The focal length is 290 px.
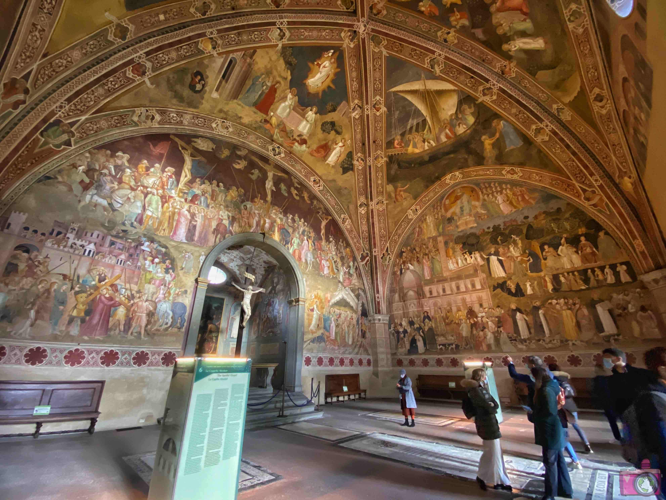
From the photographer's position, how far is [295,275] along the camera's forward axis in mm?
10750

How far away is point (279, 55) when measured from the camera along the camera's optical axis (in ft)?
27.4

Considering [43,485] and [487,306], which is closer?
[43,485]

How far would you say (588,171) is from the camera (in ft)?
28.6

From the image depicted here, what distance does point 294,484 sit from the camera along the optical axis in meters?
3.39

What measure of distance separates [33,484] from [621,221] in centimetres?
1361

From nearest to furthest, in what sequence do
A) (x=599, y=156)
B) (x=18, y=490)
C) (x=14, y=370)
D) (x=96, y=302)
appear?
1. (x=18, y=490)
2. (x=14, y=370)
3. (x=96, y=302)
4. (x=599, y=156)

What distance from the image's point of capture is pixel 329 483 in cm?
340

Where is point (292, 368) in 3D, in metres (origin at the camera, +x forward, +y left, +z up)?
(9.78, 1.40, -4.05)

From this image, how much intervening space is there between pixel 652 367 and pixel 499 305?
8.63 m

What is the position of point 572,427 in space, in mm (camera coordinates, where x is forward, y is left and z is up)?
(6840, -5727, -4237)

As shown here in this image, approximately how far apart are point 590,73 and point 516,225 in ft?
16.4

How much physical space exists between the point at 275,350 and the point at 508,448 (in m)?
8.34

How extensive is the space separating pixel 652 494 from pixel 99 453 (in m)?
6.64

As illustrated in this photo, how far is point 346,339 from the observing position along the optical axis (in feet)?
38.7

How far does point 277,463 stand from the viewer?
411cm

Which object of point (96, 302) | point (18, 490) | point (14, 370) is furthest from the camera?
point (96, 302)

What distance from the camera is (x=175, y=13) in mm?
6711

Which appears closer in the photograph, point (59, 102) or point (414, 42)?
point (59, 102)

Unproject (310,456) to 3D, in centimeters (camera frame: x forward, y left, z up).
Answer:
(439, 34, -317)

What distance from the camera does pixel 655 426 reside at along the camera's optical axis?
216 cm

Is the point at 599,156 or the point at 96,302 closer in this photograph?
the point at 96,302

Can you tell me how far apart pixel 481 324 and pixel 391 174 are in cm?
697
